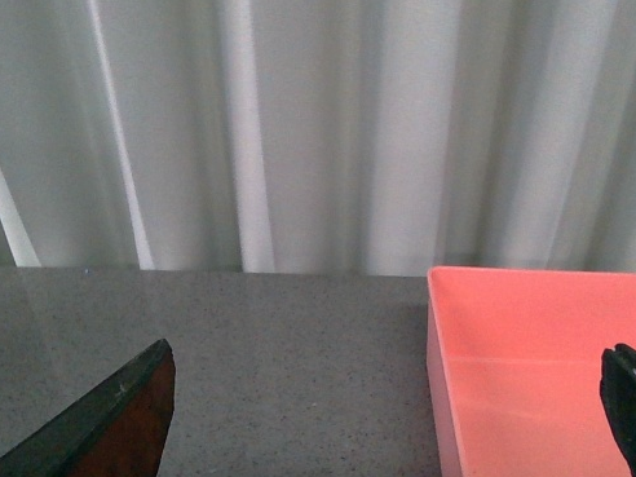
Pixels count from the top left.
pixel 493,441 or pixel 146,146 farther away: pixel 146,146
viewer distance to pixel 5,348: 546 mm
distance camera to pixel 136,341: 553 mm
3D dist pixel 493,441 to pixel 388,153: 318 mm
